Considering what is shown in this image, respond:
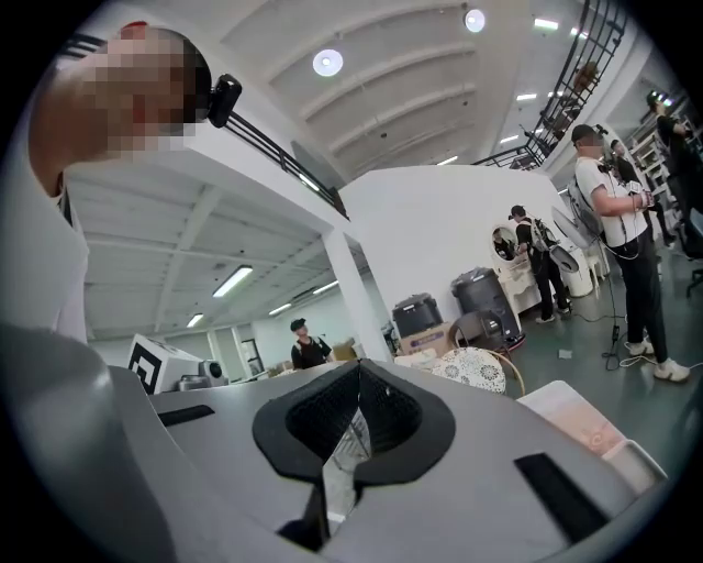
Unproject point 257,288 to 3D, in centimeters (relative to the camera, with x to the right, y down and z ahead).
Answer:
(-240.2, 21.1, 370.4)

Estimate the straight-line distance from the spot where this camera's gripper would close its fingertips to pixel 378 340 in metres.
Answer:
1.943

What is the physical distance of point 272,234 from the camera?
2185 mm

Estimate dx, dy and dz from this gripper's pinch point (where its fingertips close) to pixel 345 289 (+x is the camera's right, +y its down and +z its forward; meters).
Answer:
(-0.126, 0.071, 1.984)

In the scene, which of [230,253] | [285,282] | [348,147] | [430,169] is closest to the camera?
[230,253]

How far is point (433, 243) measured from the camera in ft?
8.392

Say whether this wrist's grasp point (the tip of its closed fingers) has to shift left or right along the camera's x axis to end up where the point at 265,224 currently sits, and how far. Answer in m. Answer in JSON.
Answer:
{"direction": "left", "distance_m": 1.162}

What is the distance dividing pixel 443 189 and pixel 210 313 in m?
6.246

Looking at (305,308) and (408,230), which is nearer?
(408,230)

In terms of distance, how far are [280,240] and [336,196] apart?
1739mm

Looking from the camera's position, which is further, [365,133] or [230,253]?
[365,133]

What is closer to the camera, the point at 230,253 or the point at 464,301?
the point at 464,301

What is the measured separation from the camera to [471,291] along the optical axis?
1.685 meters

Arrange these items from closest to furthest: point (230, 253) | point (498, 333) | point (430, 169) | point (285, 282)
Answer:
point (498, 333) → point (230, 253) → point (430, 169) → point (285, 282)

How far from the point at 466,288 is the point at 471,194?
1.814m

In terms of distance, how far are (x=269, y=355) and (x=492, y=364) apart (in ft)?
21.207

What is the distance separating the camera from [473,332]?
4.973 feet

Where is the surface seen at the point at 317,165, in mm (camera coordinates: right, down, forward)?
(-996, -3003, 3794)

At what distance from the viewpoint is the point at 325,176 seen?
13.916 ft

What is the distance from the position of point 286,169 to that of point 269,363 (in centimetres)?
595.6

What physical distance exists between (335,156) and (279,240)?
14.460ft

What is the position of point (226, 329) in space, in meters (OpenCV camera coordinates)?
(-4.434, 1.694, 4.737)

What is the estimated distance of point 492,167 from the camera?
216.4 cm

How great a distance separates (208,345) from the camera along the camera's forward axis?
400.1 cm

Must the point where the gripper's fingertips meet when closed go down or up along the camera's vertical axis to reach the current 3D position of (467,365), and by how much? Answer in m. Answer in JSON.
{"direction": "down", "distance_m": 0.406}

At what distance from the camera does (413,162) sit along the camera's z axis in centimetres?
611.7

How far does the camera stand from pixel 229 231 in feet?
5.547
